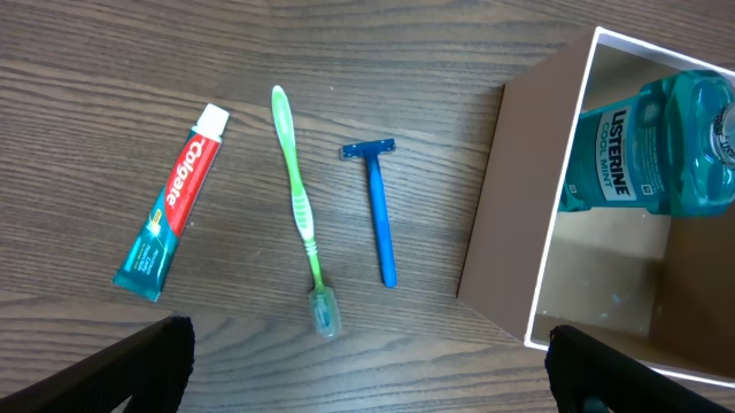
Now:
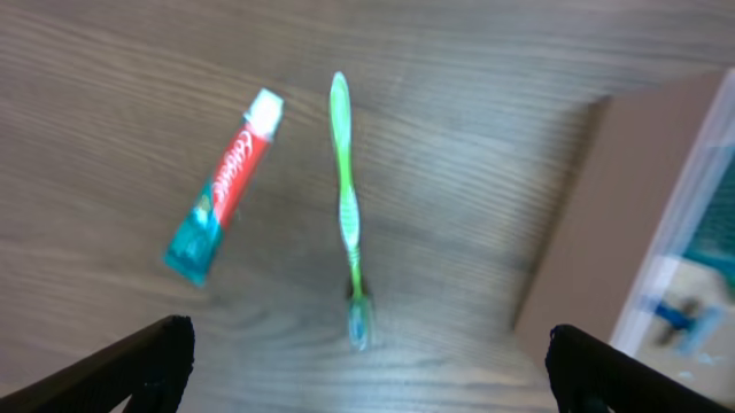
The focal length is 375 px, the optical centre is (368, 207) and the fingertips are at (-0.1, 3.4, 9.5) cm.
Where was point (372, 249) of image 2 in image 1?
[326, 241]
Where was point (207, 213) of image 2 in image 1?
[160, 227]
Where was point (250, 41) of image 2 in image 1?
[192, 65]
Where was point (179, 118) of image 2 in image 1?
[125, 141]
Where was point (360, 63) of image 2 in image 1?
[294, 77]
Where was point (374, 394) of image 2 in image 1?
[348, 383]
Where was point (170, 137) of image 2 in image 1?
[116, 159]
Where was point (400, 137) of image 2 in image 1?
[338, 137]
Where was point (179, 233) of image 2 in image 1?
[131, 251]
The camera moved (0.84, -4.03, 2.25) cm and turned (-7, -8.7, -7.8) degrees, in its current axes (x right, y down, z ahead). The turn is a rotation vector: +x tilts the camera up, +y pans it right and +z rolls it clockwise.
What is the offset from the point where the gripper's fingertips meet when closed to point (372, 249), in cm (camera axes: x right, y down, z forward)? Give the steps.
Match in image 1: (326, 241)
Lens distortion: small
With the camera's turn undone = (326, 241) rotated by (7, 8.7, 7.8) degrees = (382, 193)
Shift in y = 193 - 249 = -56 px
Pixels from centre = 193 - 207 = -14 px
Depth = (focal length · move down - pixels from centre · move ahead) / shift = (375 · (-4.03) - (-14) · 2.25) / (-56) = (-1511.25 - (-31.5)) / (-56) = -1479.75 / (-56) = 26.4 cm
Right of the camera = (x - centre x) · depth / focal length = (372 - 368) · 26.4 / 375 = 0.3 cm
Down from the camera = (y - centre y) · depth / focal length = (249 - 207) · 26.4 / 375 = 3.0 cm
Offset = (right, down, depth) - fingertips = (0.3, 3.0, 26.4) - (-0.1, 3.4, 9.5) = (0.4, -0.4, 16.9) cm
Between the fingers? no
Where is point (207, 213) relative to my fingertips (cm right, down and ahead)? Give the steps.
Match in image 1: (160, 227)
Lens distortion: small
With the camera's turn undone = (160, 227) rotated by (7, 8.7, 7.8) degrees = (231, 158)
Shift in y = 158 - 213 = -55 px
Pixels from centre = 158 - 207 = -49 px
Depth = (focal length · move down - pixels from centre · move ahead) / shift = (375 · (-4.03) - (-49) · 2.25) / (-55) = (-1511.25 - (-110.25)) / (-55) = -1401 / (-55) = 25.5 cm
Right of the camera = (x - centre x) · depth / focal length = (207 - 368) · 25.5 / 375 = -10.9 cm
Down from the camera = (y - centre y) · depth / focal length = (213 - 207) · 25.5 / 375 = 0.4 cm
Offset = (right, down, depth) - fingertips = (-10.9, 0.4, 25.5) - (-0.1, 3.4, 9.5) = (-10.8, -3.0, 16.0) cm
Between the fingers? no
